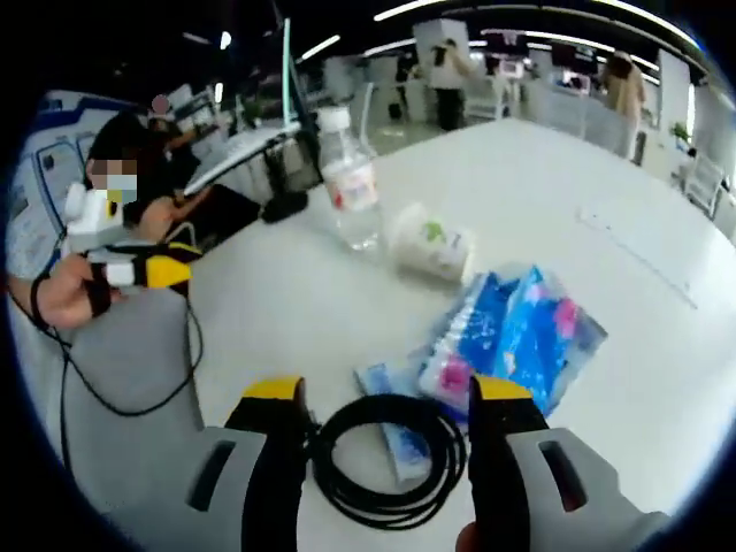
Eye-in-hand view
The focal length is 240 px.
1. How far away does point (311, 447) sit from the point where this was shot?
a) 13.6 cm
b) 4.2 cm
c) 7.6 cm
a) 13.6 cm
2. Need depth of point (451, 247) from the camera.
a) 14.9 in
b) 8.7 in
b) 8.7 in
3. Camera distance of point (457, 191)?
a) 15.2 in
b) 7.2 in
a) 15.2 in
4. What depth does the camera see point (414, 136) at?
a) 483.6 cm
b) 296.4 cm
b) 296.4 cm
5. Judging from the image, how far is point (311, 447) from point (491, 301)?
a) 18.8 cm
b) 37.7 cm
a) 18.8 cm
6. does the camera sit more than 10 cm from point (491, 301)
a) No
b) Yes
b) Yes
